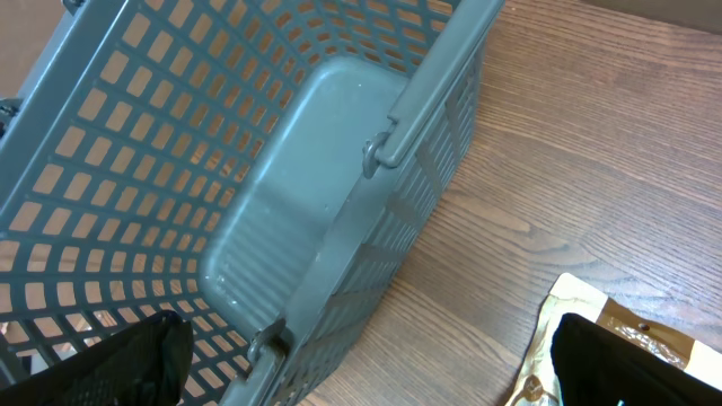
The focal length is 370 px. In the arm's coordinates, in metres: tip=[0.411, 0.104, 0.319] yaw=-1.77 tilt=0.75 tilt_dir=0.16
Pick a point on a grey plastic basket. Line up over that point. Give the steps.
Grey plastic basket: pixel (239, 131)
Where the gripper would land: (456, 303)
Offset right in the picture ≈ -0.235 m
Offset up in the picture ≈ 0.196 m
Picture right, in the arm's axes = (cos(yaw), sin(yaw)) = (cos(-1.77), sin(-1.77)) = (-0.198, -0.980)
Picture up, in the arm's axes = (-sin(yaw), cos(yaw)) = (0.980, -0.198)
Move = offset right * picture right + offset up * picture up = -0.235 * (-0.198, -0.980) + 0.196 * (0.980, -0.198) = (0.239, 0.191) m
Target = tip + move = (0.411, 0.104) + (0.239, 0.191) = (0.650, 0.295) m
Length of the move = sqrt(0.239^2 + 0.191^2) = 0.306 m
Lined up before the move (within 0.02 m)? 0.306 >= 0.02, so no
